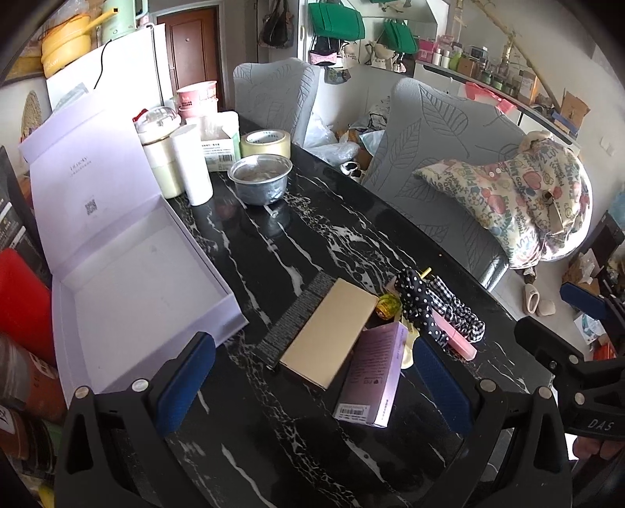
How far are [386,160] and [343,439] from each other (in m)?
0.545

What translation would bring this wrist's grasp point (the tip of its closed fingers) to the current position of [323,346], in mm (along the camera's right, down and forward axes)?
(10, 33, 59)

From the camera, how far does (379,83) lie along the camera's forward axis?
1.647 metres

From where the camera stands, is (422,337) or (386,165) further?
(386,165)

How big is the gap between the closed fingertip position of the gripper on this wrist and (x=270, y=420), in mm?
121

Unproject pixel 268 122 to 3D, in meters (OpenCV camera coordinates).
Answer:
(-0.129, -0.430, 0.624)

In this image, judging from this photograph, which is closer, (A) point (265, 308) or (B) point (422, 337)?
(B) point (422, 337)

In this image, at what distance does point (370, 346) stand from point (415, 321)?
49mm

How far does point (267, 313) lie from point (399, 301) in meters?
0.138

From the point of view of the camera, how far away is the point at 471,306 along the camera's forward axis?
0.844ft

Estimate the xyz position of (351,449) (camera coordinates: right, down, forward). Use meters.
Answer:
(0.036, 0.163, 0.163)

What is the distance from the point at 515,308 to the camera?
104.6cm

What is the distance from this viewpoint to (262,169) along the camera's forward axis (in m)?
0.376

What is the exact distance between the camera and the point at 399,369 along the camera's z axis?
0.171m

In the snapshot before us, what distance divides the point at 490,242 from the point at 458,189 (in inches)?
5.27

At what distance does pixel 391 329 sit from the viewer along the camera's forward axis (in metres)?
0.192

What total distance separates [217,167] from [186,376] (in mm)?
444

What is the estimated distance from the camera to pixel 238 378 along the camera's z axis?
0.202 m

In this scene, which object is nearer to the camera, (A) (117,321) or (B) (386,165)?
(A) (117,321)

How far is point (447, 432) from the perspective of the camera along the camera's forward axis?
0.165 m

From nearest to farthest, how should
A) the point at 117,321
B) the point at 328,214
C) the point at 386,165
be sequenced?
the point at 117,321
the point at 328,214
the point at 386,165

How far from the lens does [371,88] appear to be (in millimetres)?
1730

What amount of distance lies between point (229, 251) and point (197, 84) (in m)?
0.390

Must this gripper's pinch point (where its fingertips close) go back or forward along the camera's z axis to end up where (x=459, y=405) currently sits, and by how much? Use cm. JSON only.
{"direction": "back", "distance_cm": 7.2}

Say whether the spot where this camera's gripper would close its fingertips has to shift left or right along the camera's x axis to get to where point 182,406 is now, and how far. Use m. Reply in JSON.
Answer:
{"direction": "left", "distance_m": 0.047}

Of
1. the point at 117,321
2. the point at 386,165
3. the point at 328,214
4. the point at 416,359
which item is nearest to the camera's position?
the point at 416,359

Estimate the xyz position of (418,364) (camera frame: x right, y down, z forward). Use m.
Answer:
(0.050, 0.047, 0.098)
